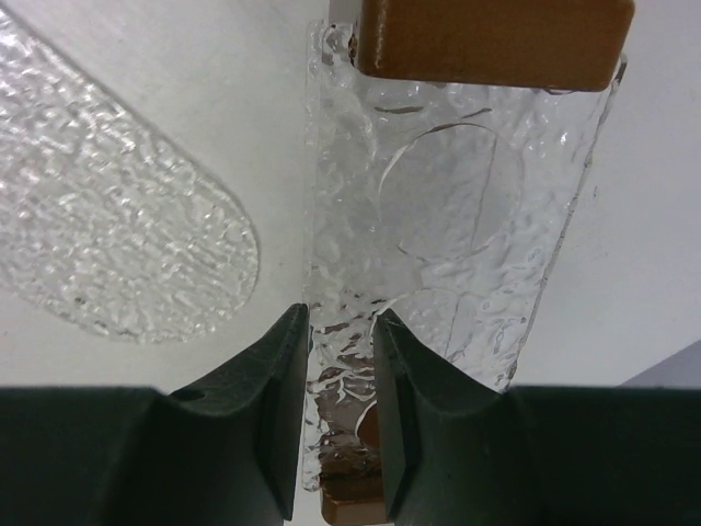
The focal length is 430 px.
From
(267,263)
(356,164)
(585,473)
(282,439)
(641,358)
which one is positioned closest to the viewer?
(585,473)

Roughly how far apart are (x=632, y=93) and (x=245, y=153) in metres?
0.176

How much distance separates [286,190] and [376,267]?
88 millimetres

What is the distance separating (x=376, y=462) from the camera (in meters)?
0.174

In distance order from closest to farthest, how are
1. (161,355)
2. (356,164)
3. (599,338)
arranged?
(356,164) < (161,355) < (599,338)

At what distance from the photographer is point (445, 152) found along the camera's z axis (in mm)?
112

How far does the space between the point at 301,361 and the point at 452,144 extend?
0.070 metres

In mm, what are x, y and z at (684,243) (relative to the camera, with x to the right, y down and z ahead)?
(198, -10, 251)

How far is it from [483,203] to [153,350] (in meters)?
0.211

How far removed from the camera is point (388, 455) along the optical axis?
0.096m

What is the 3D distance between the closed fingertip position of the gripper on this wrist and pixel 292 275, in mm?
86

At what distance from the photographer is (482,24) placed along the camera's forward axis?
8.6cm

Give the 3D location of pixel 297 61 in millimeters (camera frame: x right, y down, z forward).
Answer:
(-20, -78, 169)

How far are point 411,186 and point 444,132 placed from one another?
16 millimetres

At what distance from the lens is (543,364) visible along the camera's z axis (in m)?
0.304

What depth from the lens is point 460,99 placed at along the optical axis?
10.4 centimetres

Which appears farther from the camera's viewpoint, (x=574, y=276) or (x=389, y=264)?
(x=574, y=276)

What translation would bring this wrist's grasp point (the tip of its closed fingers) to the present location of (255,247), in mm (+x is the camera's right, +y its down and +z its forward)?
(-43, -26, 66)

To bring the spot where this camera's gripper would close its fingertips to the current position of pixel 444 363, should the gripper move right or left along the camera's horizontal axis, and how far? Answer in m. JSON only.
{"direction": "right", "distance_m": 0.024}

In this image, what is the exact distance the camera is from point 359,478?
0.176 metres

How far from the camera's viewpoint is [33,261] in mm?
205

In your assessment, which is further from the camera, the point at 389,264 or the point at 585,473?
the point at 389,264

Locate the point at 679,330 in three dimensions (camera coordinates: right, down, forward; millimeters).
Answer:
(233, 49, 300)

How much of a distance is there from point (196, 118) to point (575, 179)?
0.143m

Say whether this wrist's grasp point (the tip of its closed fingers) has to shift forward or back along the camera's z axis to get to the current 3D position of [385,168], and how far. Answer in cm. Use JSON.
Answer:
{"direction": "back", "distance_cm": 3.6}

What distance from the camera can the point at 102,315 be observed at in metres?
0.230

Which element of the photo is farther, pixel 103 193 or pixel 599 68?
pixel 103 193
